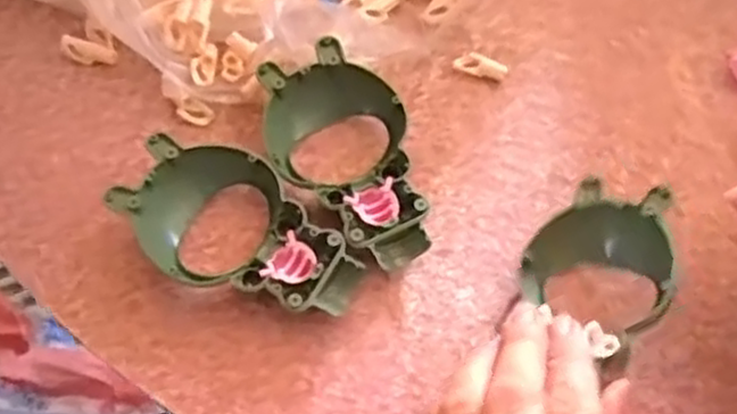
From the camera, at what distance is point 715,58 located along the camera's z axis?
1.231 feet

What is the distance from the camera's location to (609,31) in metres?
0.383

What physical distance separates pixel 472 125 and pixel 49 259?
192 millimetres

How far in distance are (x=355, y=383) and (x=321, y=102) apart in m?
0.123

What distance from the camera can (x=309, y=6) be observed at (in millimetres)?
367

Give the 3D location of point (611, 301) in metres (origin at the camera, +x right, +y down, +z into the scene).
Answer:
(0.100, 0.039, 0.324)

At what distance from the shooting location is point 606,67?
0.376 meters

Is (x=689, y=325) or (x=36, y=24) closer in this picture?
(x=689, y=325)

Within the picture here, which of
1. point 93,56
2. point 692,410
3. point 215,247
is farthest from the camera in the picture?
point 93,56

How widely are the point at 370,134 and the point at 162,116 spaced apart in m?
0.096

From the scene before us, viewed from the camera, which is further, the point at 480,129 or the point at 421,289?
the point at 480,129

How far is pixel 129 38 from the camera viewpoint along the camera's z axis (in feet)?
1.185

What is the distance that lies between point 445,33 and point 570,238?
12.5 centimetres

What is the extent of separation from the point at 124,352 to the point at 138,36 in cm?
14.2

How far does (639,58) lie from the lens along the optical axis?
378mm

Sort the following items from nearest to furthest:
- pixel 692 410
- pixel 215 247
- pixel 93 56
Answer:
pixel 692 410, pixel 215 247, pixel 93 56

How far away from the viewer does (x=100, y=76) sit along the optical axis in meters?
0.375

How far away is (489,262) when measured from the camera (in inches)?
13.13

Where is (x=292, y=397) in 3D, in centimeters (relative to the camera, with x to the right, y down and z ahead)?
(-2.9, 7.4, 30.8)

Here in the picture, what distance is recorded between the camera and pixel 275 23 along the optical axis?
344 millimetres

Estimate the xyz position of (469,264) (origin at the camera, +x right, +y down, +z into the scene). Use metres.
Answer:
(0.042, 0.024, 0.333)

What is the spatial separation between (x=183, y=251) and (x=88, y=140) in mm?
73
